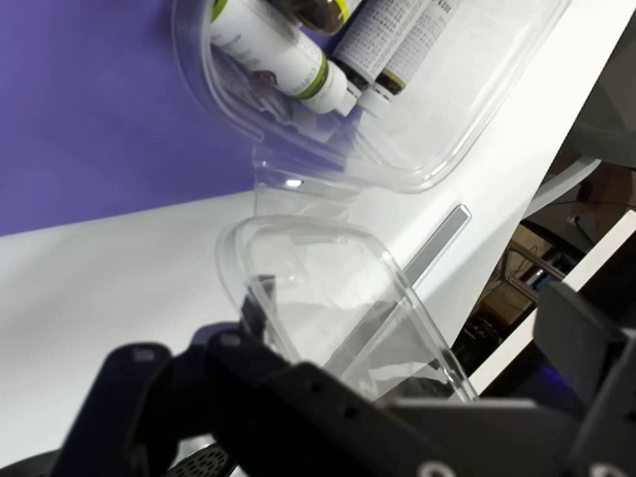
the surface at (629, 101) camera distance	750 mm.
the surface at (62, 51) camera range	162 mm.
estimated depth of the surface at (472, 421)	92 mm.
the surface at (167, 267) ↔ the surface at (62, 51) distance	121 mm.
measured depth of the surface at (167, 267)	254 mm.
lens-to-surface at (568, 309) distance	140 mm.
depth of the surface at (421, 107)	318 mm.
